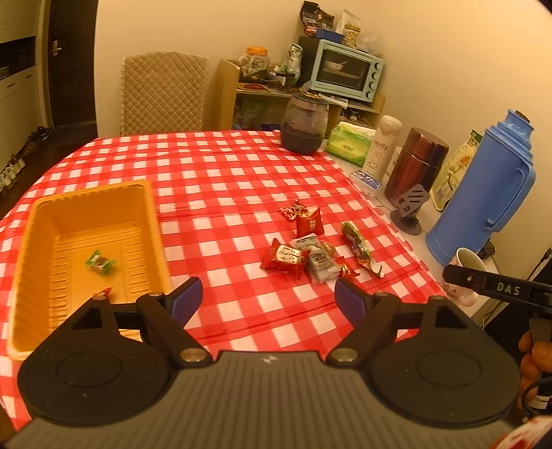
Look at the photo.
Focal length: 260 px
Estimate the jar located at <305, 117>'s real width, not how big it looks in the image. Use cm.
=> Approx. 12.4 cm.
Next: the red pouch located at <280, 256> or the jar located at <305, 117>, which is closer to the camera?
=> The red pouch.
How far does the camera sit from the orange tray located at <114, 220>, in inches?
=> Approx. 14.8 in.
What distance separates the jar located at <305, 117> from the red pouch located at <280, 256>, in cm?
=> Approx. 44.1 cm.
